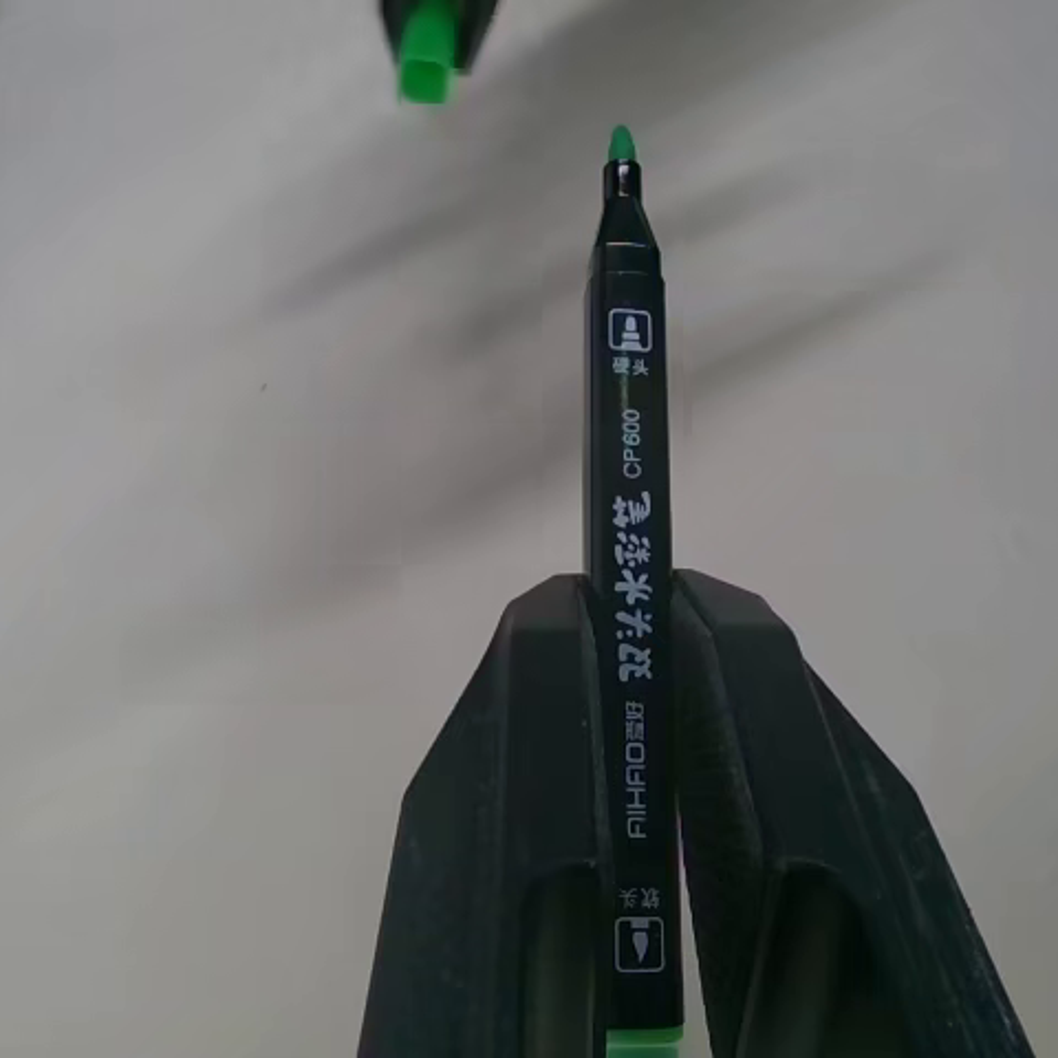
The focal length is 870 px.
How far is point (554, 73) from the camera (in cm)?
25.5
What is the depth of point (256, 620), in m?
0.215
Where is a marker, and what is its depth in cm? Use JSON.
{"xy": [627, 408], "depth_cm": 9.9}
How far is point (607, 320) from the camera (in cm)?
10.3
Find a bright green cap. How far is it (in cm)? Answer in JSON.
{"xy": [426, 42], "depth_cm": 16.8}
